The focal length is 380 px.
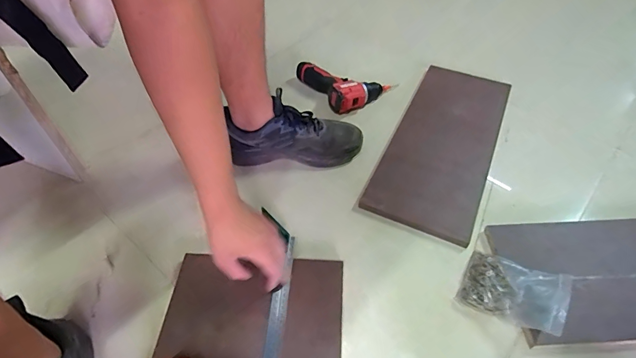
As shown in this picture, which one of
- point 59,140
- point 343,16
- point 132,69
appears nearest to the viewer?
point 59,140

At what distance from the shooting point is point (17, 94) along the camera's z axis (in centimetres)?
59.4

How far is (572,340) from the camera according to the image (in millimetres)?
542

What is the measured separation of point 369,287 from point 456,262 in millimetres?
157

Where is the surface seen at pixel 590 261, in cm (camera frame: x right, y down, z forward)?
(45.5, 13.8, 64.0)

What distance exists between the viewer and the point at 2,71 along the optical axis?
0.563 meters

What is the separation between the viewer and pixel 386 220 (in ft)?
2.281

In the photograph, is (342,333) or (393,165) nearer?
(342,333)

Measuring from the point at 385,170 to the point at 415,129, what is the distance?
0.409ft

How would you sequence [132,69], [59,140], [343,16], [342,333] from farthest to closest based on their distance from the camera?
1. [343,16]
2. [132,69]
3. [59,140]
4. [342,333]

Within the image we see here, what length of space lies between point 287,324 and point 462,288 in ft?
0.923

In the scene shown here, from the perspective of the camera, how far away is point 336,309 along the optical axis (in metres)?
0.583

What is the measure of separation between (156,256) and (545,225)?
0.683 metres

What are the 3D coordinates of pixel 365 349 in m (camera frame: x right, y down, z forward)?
(0.069, 0.246, 0.553)

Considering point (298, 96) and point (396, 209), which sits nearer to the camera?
point (396, 209)

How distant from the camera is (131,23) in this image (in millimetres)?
375

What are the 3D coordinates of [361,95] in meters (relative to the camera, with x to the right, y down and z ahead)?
(0.097, -0.186, 0.858)

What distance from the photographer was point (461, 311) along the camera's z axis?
59.3 cm

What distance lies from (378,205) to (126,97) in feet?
2.178

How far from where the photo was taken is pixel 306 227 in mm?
670

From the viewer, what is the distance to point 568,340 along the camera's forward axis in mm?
543

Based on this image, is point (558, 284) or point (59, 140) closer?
point (558, 284)

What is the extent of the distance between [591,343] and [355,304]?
336 mm
